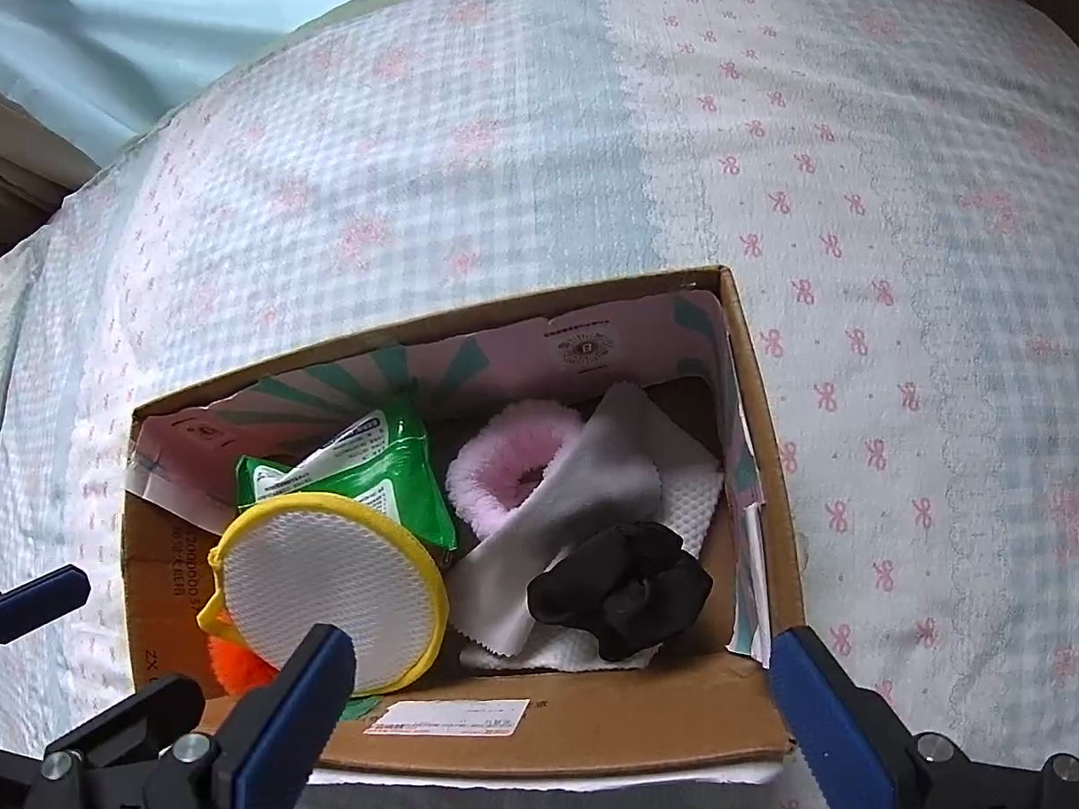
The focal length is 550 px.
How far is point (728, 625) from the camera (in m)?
0.24
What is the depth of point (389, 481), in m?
0.23
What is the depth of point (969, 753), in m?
0.19
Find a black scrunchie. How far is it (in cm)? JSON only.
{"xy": [623, 592], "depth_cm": 20.8}
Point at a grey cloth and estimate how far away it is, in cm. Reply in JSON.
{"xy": [592, 482], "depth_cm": 22.4}
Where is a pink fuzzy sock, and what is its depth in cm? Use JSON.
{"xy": [508, 467], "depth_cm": 23.6}
